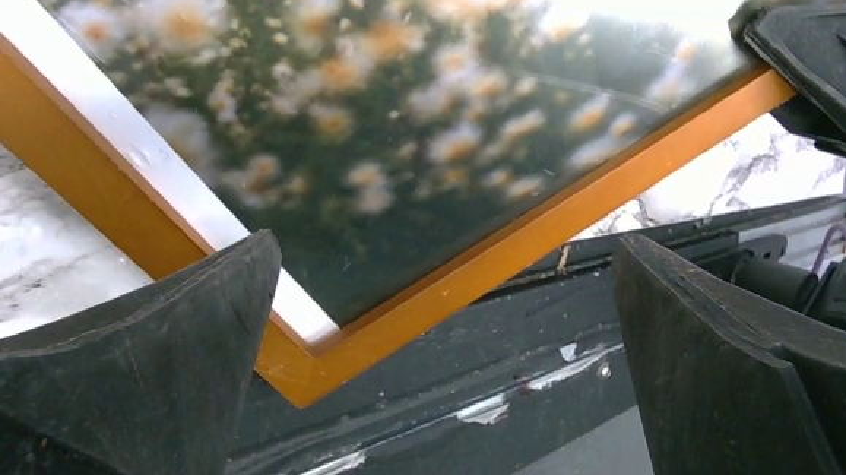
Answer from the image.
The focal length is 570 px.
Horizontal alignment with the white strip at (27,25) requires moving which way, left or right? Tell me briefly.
Looks like left.
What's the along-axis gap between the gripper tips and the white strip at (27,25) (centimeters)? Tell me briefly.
Looks like 4.8 cm.
